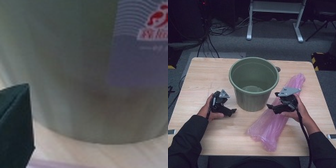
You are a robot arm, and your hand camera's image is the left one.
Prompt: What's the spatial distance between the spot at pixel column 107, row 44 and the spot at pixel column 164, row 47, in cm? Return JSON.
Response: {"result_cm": 2.0}

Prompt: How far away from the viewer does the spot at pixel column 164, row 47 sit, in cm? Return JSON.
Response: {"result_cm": 10.0}

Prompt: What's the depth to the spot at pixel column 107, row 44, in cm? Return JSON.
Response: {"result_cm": 10.1}

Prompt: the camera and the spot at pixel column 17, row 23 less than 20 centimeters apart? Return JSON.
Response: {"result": true}

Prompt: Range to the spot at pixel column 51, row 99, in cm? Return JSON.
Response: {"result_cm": 14.8}

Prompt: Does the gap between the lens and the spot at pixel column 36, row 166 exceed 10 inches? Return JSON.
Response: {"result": false}

